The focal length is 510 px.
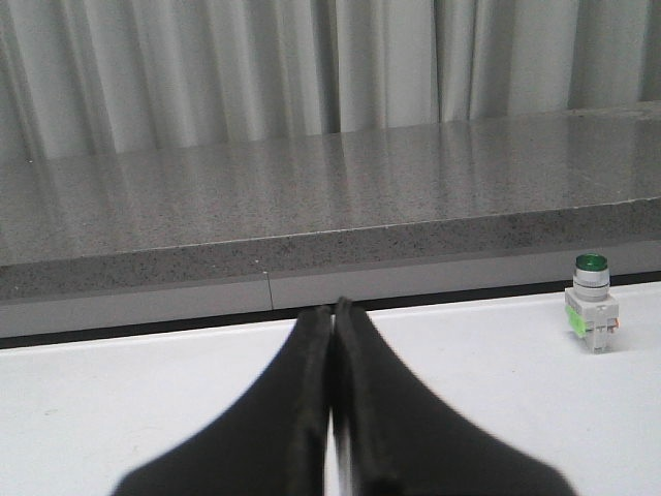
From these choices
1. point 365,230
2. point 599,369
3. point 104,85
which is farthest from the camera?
point 104,85

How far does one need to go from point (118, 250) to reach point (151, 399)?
16.0cm

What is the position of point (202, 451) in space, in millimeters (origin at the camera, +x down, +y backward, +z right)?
(29, -64, -16)

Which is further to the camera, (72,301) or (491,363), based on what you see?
(72,301)

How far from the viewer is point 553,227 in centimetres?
51.2

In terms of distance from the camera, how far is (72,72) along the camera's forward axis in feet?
3.557

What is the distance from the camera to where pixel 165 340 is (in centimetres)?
52.8

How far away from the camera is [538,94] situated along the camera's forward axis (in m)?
1.144

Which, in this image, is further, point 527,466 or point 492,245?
point 492,245

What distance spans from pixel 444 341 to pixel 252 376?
18.0 cm

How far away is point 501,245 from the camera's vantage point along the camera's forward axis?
518 millimetres

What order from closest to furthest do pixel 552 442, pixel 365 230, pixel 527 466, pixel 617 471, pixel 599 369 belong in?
1. pixel 527 466
2. pixel 617 471
3. pixel 552 442
4. pixel 599 369
5. pixel 365 230

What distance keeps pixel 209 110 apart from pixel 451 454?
3.691ft

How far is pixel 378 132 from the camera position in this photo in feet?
3.499

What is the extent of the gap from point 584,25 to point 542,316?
2.854ft

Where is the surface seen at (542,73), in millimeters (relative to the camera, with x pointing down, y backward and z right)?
(-334, -1128, 467)

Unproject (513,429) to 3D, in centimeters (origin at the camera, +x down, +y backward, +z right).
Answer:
(14.6, -36.6, 13.1)

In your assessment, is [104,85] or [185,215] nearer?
[185,215]

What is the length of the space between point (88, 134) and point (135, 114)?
127 mm

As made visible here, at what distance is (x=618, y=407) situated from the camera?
1.231 feet

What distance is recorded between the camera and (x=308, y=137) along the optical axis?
1094 millimetres

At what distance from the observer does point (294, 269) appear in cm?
52.3

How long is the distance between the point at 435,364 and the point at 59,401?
1.082ft
